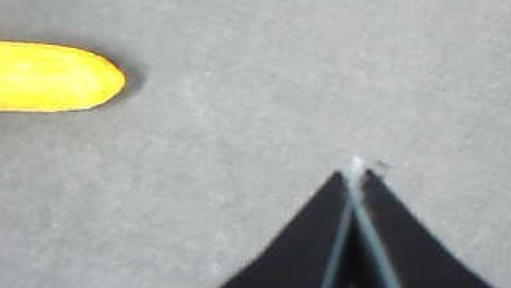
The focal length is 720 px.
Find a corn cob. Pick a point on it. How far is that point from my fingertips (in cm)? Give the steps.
Where the fingertips would meet: pixel (355, 188), depth ≈ 13.4 cm
Corn cob: pixel (3, 76), depth ≈ 42.1 cm
Forward = object depth - fingertip depth = 42.1 - 13.4 = 28.7 cm
Right of the fingertips ≈ -20.5 cm
Down from the fingertips ≈ -1.0 cm
Distance = √(forward² + right² + down²) = √(28.7² + (-20.5)² + (-1.0)²) = 35.3 cm
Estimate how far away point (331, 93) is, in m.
0.464
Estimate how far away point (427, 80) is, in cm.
47.0
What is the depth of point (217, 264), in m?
0.417
